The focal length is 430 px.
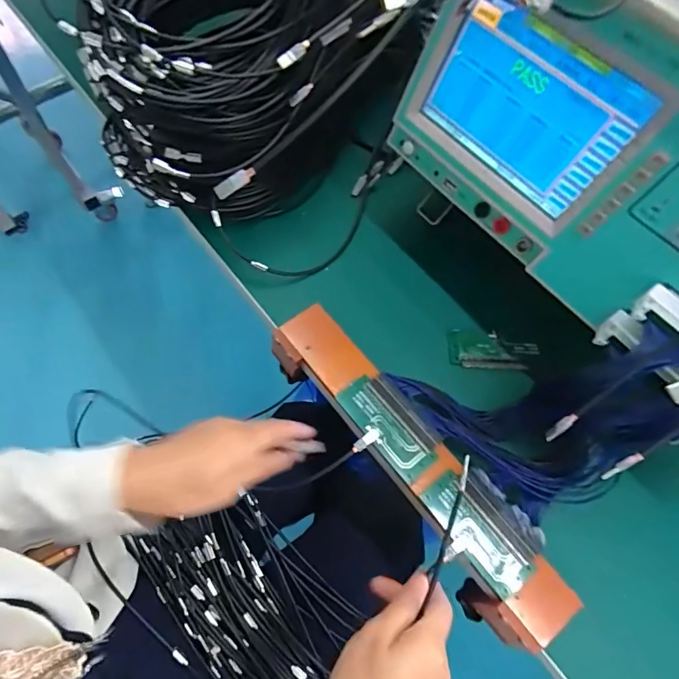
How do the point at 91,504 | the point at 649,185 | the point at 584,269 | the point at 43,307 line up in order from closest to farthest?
the point at 91,504, the point at 649,185, the point at 584,269, the point at 43,307

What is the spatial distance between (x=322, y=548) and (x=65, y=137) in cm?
153.7

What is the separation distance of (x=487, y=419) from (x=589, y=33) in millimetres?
291

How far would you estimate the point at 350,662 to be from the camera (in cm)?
29.2

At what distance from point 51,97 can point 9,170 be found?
1.192 ft

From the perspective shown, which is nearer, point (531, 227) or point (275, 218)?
point (531, 227)

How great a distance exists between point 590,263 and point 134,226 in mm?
1455

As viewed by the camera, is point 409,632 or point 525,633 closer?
point 409,632

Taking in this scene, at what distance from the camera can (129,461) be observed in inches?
11.59

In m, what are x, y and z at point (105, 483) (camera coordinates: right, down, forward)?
(-0.169, 0.104, 0.283)

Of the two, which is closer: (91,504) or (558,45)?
(91,504)

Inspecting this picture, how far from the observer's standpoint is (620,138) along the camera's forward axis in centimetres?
32.0

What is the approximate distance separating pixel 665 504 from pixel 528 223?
1.056ft

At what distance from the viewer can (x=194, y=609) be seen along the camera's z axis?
39.3 cm

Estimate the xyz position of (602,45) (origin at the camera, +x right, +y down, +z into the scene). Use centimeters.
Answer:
(15.8, -18.1, 30.1)

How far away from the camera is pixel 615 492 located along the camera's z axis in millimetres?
481

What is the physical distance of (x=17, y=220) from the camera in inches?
51.11

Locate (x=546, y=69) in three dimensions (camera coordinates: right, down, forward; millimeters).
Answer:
(139, -186, 331)

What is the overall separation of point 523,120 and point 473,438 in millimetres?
257

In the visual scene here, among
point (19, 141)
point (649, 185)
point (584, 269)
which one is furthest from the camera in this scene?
point (19, 141)

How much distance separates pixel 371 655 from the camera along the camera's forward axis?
291 millimetres

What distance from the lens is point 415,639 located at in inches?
11.77

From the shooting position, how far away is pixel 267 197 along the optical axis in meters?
0.47
